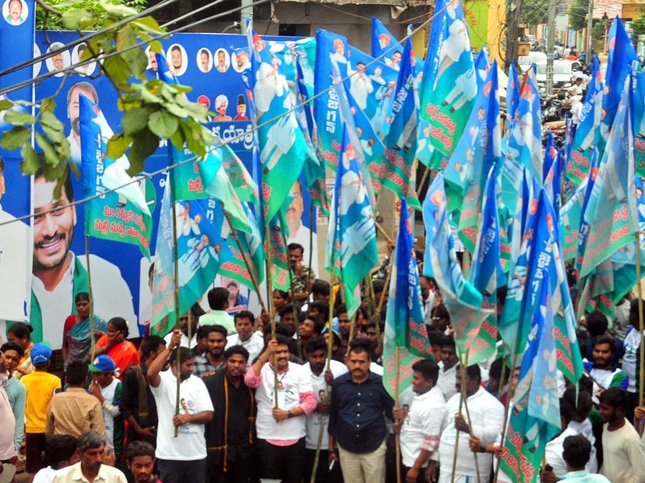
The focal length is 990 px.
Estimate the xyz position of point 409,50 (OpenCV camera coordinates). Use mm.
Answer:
(811, -1785, 9289)

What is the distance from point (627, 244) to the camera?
8.90 meters

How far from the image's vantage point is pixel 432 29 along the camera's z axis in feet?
31.7

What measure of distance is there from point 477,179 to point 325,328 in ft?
6.50

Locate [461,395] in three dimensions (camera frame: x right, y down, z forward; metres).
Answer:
(1.00, 1.11, 7.12)

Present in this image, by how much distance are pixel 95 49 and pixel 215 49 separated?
25.5ft

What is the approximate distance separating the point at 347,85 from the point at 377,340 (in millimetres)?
2570

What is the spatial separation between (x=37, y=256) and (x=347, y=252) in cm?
415

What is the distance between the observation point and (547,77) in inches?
1508

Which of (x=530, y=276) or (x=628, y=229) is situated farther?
(x=628, y=229)

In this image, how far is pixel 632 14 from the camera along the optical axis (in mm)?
62879

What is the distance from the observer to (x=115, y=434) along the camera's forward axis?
313 inches

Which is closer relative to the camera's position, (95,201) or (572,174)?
(95,201)

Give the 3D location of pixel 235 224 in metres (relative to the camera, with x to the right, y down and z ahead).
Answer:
(-0.73, -0.14, 8.34)

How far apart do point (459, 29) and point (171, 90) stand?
21.2 feet

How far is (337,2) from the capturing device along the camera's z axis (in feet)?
58.6

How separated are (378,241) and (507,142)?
33.1 feet

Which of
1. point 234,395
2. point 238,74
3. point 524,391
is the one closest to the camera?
point 524,391

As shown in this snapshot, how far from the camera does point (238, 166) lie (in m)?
8.72

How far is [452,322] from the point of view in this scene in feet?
22.8

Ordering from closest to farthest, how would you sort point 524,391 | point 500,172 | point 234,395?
point 524,391, point 234,395, point 500,172

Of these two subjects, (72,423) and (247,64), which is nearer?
(72,423)

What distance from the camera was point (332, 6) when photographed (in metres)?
18.2
